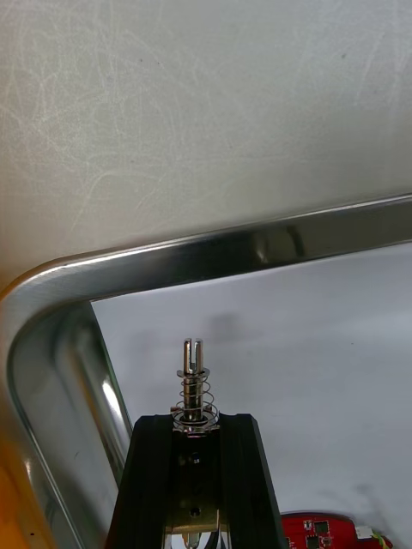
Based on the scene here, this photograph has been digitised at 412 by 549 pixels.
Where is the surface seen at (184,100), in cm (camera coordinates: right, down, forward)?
(-0.4, -5.0, 10.1)

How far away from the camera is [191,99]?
0.330 feet

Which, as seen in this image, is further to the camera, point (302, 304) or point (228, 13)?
point (302, 304)

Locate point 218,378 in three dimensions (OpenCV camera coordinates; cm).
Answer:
(0.8, 4.3, 12.8)

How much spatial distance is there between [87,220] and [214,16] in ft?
0.233

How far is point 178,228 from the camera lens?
113 millimetres

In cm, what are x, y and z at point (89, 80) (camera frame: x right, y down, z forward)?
(-3.2, -5.5, 9.9)

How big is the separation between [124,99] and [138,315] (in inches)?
2.74

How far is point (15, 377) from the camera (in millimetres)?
98

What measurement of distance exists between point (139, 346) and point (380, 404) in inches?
3.84

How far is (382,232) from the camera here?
8.2 cm

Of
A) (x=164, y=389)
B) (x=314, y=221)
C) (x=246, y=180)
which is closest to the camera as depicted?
(x=314, y=221)

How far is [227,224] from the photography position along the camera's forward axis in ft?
0.368

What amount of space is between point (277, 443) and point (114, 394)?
0.070 metres

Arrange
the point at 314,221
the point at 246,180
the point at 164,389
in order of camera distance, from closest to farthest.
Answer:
1. the point at 314,221
2. the point at 246,180
3. the point at 164,389

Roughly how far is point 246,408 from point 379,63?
4.95 inches

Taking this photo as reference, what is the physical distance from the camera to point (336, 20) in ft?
0.311

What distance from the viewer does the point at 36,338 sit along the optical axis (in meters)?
0.099

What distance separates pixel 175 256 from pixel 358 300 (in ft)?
0.238

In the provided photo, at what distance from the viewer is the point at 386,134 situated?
0.104 meters

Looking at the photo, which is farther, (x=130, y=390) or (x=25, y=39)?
(x=130, y=390)

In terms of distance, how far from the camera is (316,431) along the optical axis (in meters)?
0.136

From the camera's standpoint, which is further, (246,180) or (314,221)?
(246,180)
